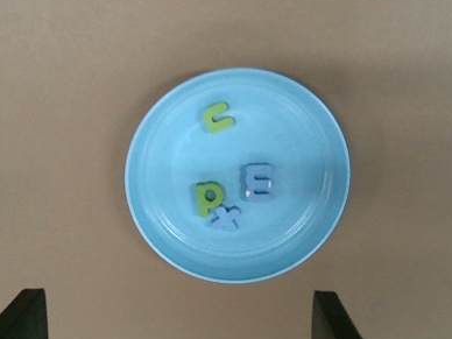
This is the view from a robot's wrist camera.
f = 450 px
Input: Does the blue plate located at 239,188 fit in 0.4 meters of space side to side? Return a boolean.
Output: true
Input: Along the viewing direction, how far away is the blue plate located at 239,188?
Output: Estimated at 42.4 centimeters.
